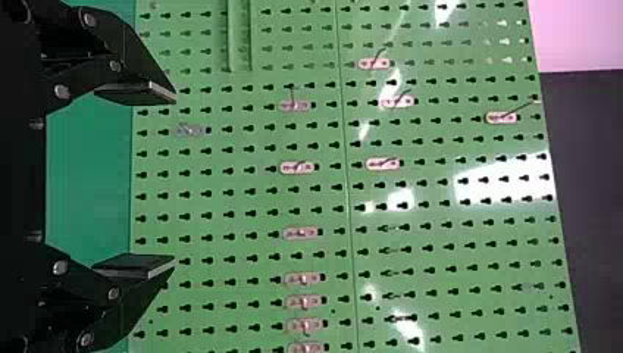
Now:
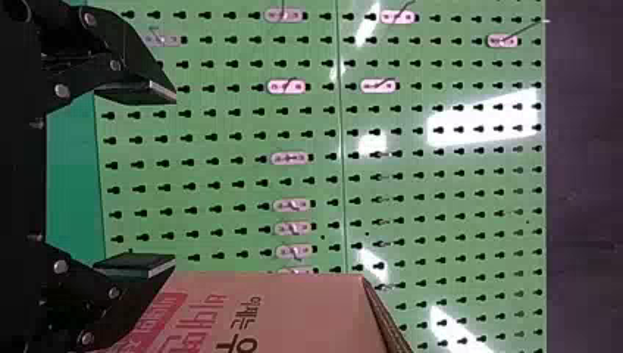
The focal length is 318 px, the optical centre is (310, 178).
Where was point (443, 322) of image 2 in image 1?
out of view
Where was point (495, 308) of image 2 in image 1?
out of view
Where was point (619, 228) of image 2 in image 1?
out of view
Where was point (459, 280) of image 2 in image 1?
out of view
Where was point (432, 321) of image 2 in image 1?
out of view
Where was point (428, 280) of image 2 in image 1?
out of view
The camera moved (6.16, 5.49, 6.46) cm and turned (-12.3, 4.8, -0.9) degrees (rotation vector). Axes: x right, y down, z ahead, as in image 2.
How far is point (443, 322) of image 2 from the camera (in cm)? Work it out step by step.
Match in image 1: out of view, so can't triangulate
Depth: about 75.1 cm
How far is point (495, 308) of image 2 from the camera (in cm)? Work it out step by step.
Match in image 1: out of view, so can't triangulate
Depth: about 75.3 cm
